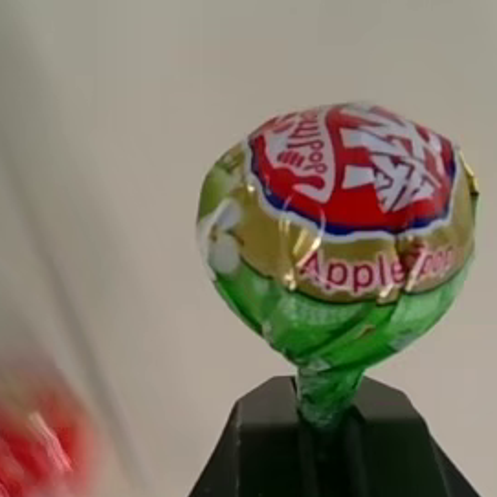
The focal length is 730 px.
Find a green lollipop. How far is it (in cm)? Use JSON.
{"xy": [340, 230], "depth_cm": 6.8}
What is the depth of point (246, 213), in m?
0.072
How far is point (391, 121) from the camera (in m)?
0.076
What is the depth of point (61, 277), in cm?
15.1
